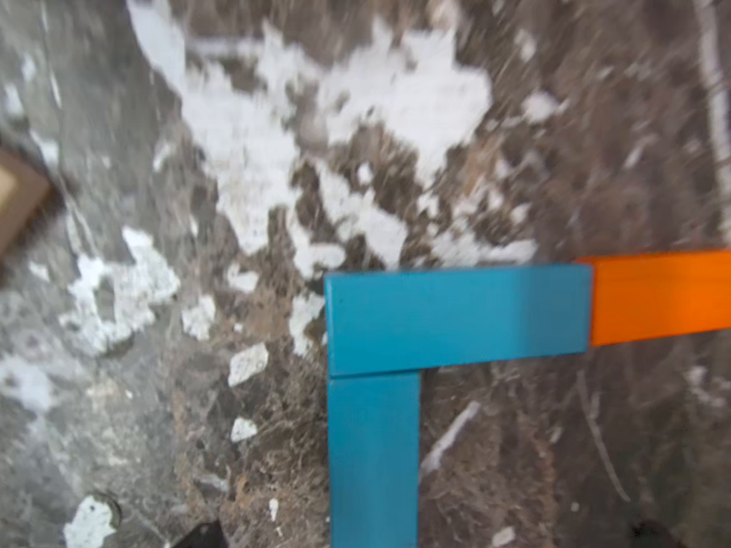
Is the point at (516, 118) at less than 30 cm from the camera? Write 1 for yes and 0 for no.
1
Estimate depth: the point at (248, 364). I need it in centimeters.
About 14.2 cm.
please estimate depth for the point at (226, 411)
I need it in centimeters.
About 14.3 cm.
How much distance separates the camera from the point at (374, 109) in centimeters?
About 13.7 cm.
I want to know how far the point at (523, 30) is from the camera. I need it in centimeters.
About 13.9 cm.
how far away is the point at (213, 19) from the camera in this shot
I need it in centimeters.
About 13.1 cm.
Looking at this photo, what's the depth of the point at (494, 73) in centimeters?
About 14.0 cm.
